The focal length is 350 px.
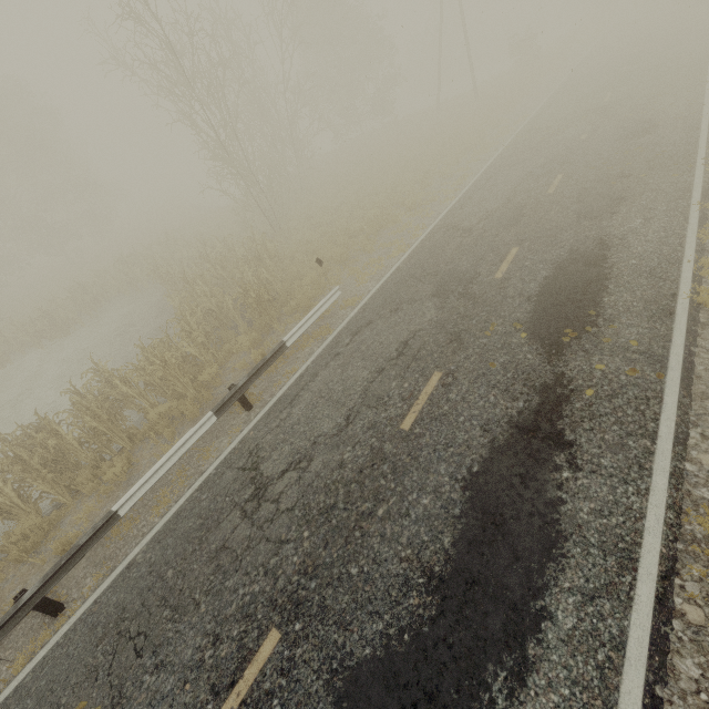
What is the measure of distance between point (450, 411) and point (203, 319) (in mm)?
9537

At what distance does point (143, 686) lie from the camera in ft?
16.0

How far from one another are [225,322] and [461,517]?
442 inches

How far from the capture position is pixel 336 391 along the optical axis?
319 inches

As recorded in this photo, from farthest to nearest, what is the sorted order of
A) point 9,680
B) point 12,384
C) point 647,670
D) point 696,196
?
point 12,384
point 696,196
point 9,680
point 647,670

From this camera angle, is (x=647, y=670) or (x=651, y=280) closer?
(x=647, y=670)

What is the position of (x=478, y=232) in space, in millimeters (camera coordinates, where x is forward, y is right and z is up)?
(11492, 4004, 3968)

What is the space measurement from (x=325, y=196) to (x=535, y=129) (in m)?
11.7

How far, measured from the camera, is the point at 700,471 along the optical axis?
4.74 metres

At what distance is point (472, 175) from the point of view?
16.3 meters

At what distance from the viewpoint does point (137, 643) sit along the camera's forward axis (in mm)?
5367

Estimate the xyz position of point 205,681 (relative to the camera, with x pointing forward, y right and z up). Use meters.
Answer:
(4.65, -1.95, -4.29)

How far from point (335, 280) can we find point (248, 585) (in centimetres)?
966

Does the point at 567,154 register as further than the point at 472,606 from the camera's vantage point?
Yes

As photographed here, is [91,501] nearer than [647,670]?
No

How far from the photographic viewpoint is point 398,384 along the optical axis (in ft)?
24.7

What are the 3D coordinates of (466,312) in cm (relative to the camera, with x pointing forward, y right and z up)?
(853, 271, 100)

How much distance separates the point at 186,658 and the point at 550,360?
24.6 feet

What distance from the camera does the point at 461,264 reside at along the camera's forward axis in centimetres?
1034

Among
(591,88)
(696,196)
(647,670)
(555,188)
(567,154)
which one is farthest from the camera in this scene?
(591,88)

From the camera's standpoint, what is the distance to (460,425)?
20.5ft

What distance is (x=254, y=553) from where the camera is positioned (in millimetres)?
5781
